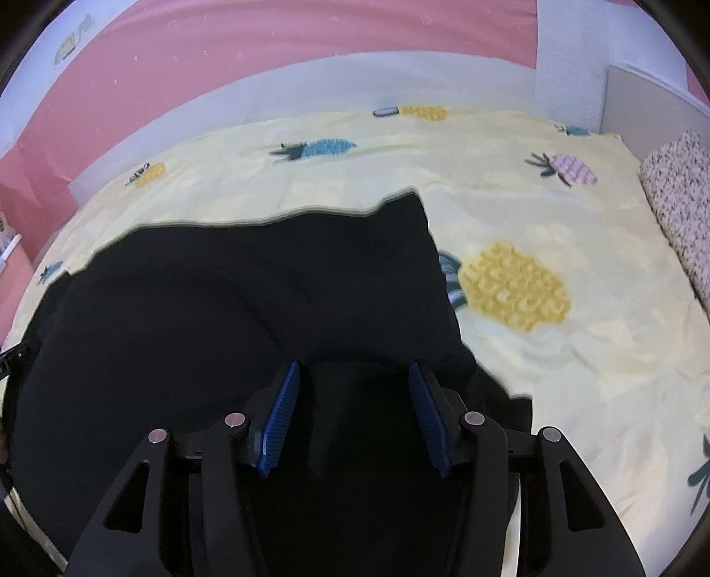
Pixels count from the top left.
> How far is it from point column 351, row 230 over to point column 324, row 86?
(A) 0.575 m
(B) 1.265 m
A
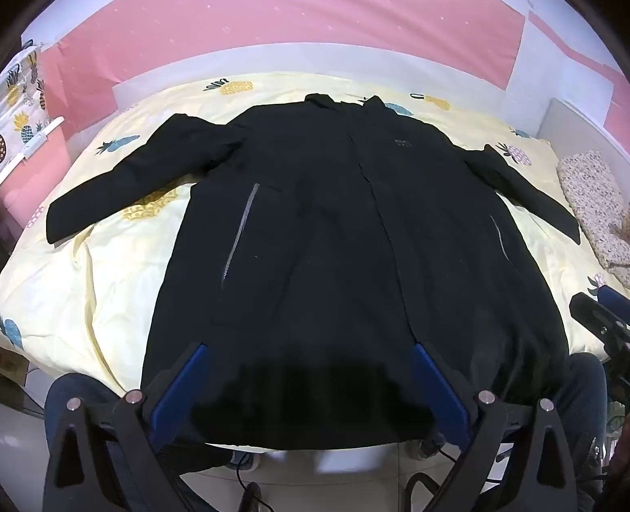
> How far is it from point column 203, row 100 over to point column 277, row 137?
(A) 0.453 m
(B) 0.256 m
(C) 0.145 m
A
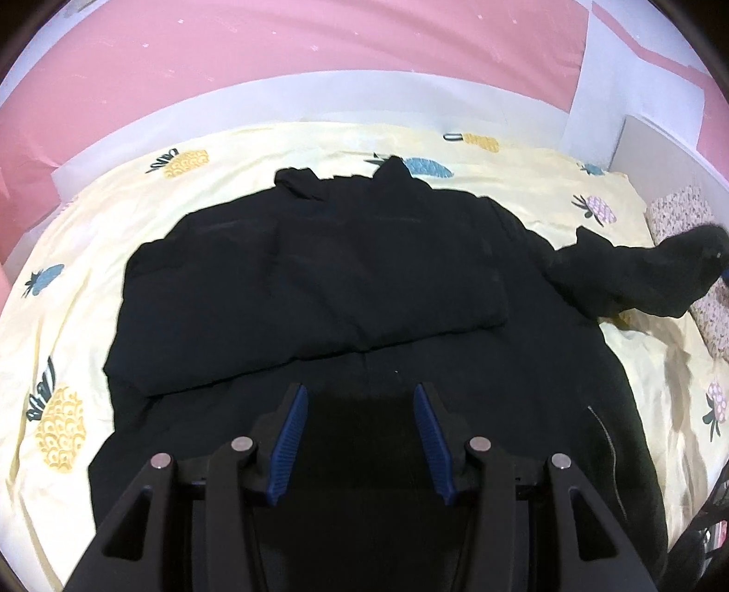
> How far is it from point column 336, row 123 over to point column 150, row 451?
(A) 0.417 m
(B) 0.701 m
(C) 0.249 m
B
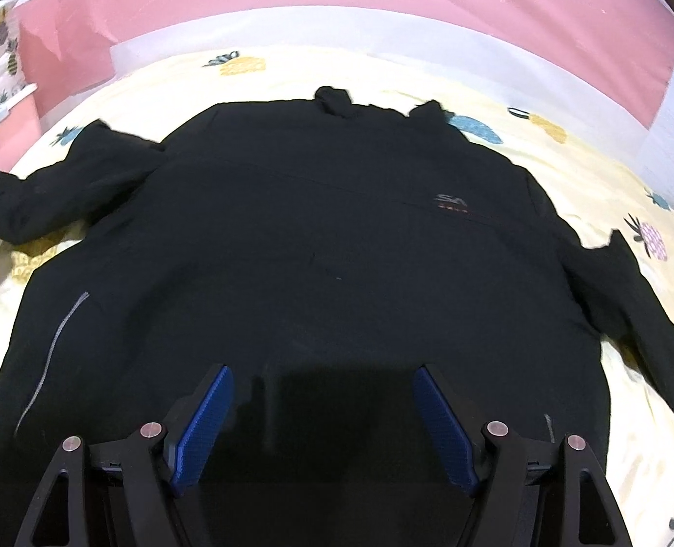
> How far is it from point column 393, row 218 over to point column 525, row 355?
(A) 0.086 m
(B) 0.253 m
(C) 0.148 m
C
